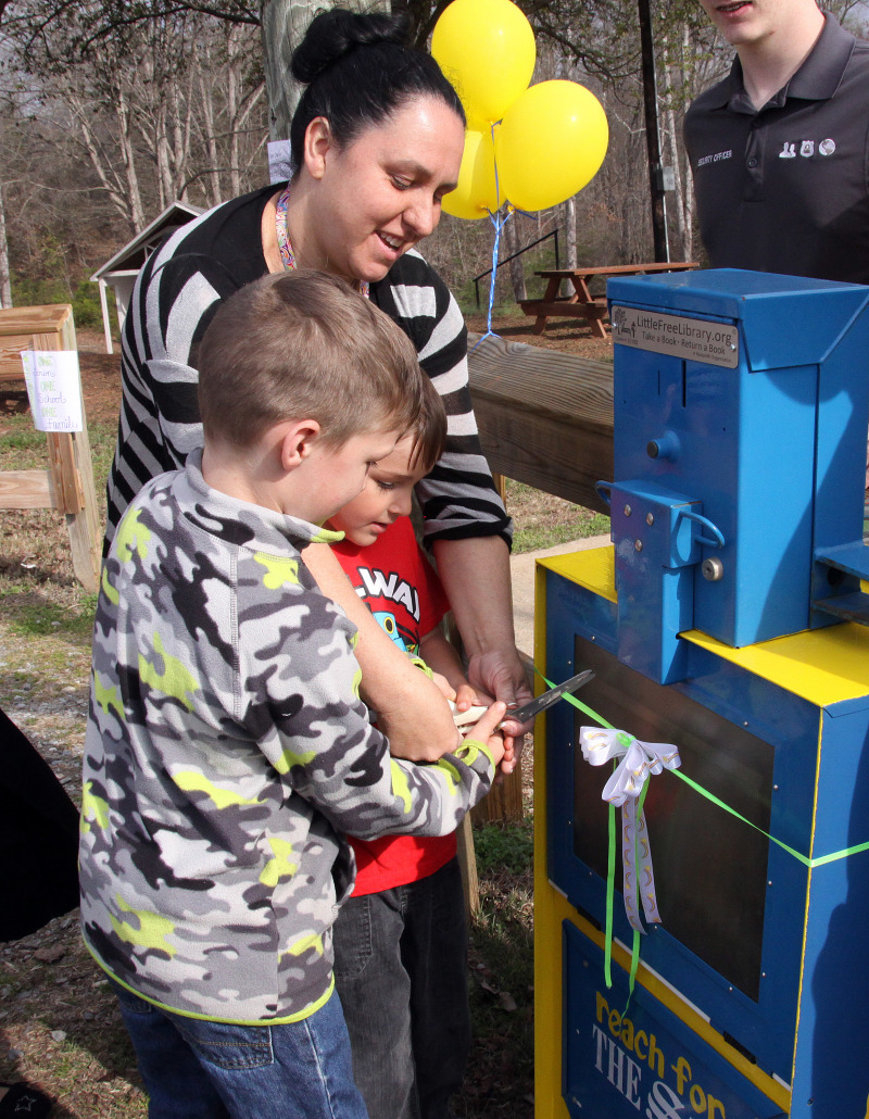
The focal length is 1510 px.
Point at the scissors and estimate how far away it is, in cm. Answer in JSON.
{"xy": [549, 699], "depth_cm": 143.2}
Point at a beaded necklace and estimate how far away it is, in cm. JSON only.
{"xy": [288, 246], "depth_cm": 146.9}
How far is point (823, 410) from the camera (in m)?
1.235
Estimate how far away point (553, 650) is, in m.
1.525
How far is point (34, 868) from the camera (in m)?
1.710
